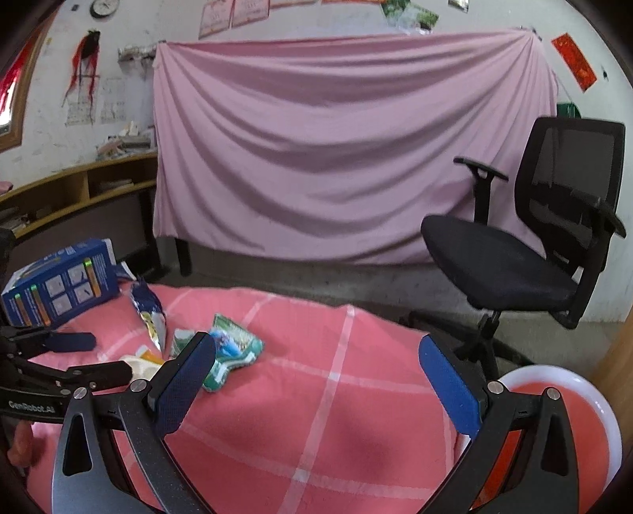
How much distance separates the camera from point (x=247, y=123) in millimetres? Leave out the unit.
823
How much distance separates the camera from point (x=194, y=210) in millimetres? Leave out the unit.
994
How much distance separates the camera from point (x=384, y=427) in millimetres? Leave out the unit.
144
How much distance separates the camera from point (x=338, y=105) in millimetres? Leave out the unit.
770
